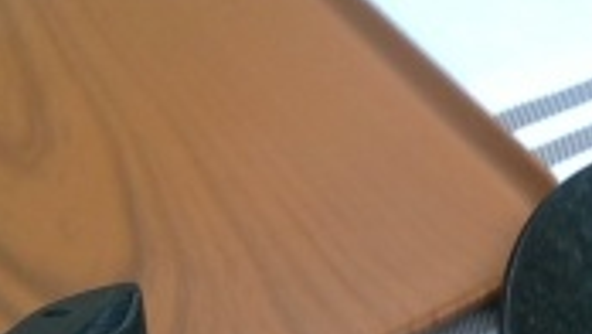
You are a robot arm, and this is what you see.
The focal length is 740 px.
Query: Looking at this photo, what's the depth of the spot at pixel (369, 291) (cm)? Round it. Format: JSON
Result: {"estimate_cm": 23}
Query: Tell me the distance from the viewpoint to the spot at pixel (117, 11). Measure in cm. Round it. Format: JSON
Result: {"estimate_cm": 32}
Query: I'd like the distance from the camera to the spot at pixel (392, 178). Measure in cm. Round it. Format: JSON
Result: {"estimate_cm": 26}
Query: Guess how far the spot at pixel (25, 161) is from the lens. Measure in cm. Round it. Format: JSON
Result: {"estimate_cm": 26}
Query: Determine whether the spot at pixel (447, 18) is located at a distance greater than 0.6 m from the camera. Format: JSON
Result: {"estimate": false}
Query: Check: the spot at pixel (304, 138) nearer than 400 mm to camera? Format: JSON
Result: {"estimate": true}
